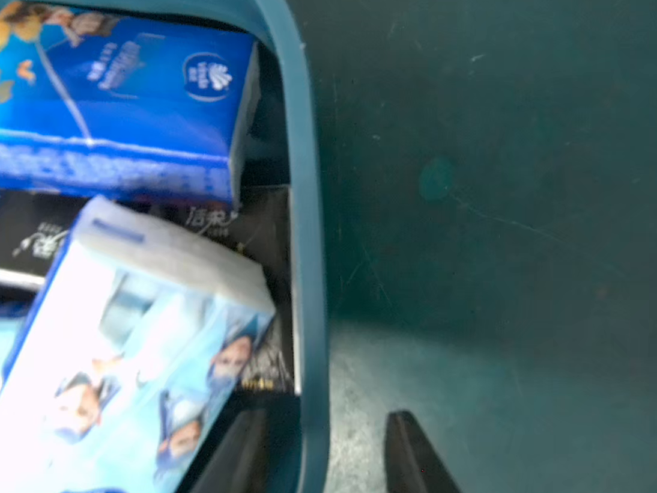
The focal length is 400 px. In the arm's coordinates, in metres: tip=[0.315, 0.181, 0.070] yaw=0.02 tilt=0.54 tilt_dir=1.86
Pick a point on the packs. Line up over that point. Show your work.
Packs: pixel (100, 107)
Where the gripper would land: (308, 445)
Gap right in the image ≈ -0.053 m
Gap up in the image ≈ 0.076 m
Image right, in the arm's axes = (cos(yaw), sin(yaw)) = (cos(0.02), sin(0.02)) = (1.000, 0.020)
Image up, in the arm's axes = (-sin(yaw), cos(yaw)) = (-0.020, 1.000)
Move = gap right × image right + gap up × image up = -0.053 × (1.000, 0.020) + 0.076 × (-0.020, 1.000) = (-0.055, 0.075) m
Goal = tip + move = (0.315, 0.181) + (-0.055, 0.075) = (0.260, 0.256) m
Length of the move = √((-0.055)² + 0.075²) = 0.093 m
Lined up before the move (within 0.02 m)? 0.093 ≥ 0.02, so no
